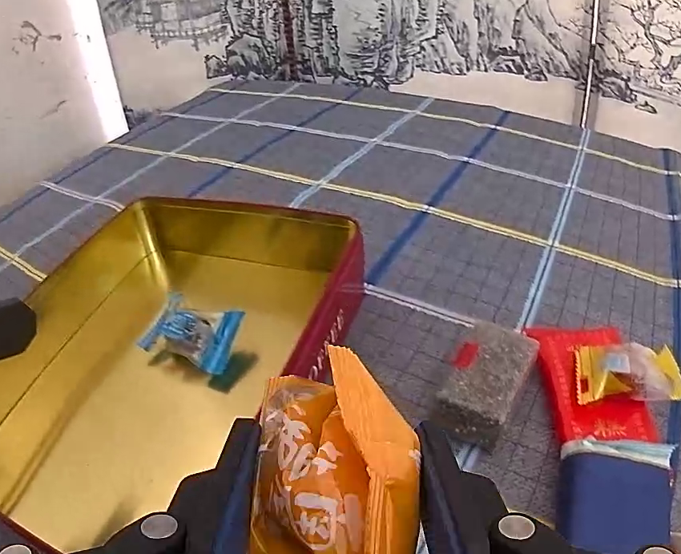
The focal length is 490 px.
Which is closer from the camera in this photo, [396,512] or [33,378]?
[396,512]

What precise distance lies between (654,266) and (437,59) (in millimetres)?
515

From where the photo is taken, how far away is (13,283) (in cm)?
35.7

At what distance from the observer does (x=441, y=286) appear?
31.9cm

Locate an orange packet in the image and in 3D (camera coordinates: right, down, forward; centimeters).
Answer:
(333,483), at (-0.1, 3.9, 8.8)

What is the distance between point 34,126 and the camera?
941 millimetres

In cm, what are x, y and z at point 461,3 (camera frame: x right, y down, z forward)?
(17.9, -40.8, 63.7)

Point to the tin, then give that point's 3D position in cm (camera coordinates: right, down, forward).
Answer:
(333,275), at (-0.3, -0.1, 25.5)

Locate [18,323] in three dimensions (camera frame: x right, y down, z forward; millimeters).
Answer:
(-102, 13, 132)

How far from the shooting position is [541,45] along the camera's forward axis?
623 mm

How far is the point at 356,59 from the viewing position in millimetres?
768

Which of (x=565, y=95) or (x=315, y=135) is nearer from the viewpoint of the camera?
(x=315, y=135)

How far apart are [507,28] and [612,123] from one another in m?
0.209

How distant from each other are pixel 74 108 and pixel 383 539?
1229 mm

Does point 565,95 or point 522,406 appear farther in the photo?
point 565,95

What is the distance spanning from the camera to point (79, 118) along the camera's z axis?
104.1 centimetres

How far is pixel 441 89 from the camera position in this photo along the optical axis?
29.00 inches

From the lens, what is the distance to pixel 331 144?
1.682ft

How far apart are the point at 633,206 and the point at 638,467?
0.296 metres
